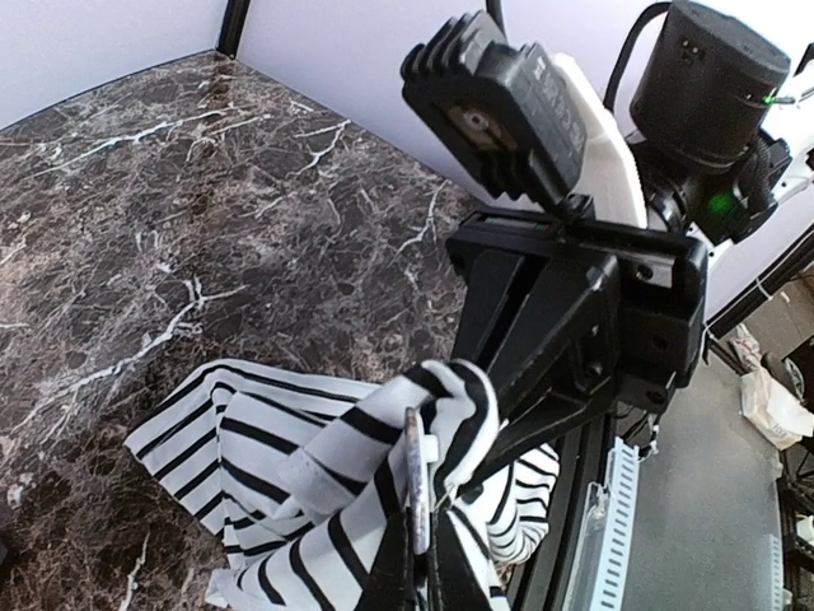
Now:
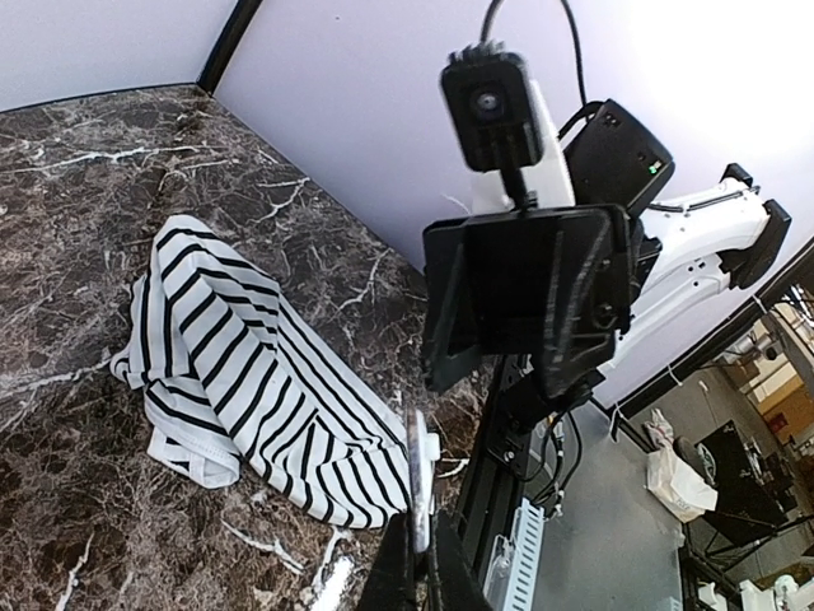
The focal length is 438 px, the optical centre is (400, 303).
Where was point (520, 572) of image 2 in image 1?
[616, 521]
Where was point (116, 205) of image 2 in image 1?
[143, 185]
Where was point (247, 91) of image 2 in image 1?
[271, 45]
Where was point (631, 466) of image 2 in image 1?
[725, 391]
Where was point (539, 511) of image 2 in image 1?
[634, 450]
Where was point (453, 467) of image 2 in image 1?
hidden
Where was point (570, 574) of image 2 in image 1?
[668, 518]
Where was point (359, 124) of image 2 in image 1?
[392, 56]
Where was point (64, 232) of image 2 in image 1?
[91, 223]
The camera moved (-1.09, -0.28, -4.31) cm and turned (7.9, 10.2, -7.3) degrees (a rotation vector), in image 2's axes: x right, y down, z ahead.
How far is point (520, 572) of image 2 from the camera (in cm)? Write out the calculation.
Same point in image 1: (616, 521)
Lens distortion: too large to triangulate
Estimated depth ~ 39.5 cm
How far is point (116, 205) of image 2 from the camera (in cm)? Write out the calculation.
Same point in image 1: (143, 185)
Lens distortion: too large to triangulate
Estimated depth ~ 39.0 cm
